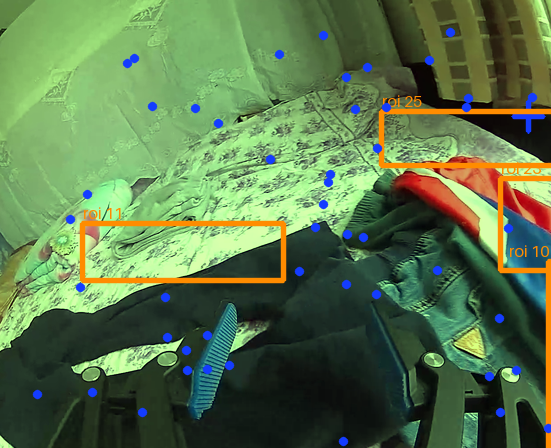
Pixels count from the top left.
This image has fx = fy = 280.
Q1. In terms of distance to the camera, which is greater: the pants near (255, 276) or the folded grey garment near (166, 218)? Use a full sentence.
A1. For the pants near (255, 276) versus the folded grey garment near (166, 218), the deeper object is the folded grey garment.

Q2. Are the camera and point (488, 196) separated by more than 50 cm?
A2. No

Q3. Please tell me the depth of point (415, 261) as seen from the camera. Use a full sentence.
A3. From where the picture was taken, point (415, 261) is about 20.4 cm away.

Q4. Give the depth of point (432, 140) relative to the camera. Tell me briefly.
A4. The distance between the lens and point (432, 140) is 47.7 cm.

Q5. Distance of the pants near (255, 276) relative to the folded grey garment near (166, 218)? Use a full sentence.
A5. Going straight from the folded grey garment near (166, 218) to the pants near (255, 276) covers 32.9 cm.

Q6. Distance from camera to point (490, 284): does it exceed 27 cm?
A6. No

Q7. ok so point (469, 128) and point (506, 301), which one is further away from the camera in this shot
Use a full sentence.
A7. Of point (469, 128) and point (506, 301), the one farther from the camera is point (469, 128).

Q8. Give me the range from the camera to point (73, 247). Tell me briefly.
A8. The camera sees point (73, 247) at a depth of 59.4 cm.

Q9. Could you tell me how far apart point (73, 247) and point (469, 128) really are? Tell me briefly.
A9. The straight-line distance between point (73, 247) and point (469, 128) is 96.0 cm.

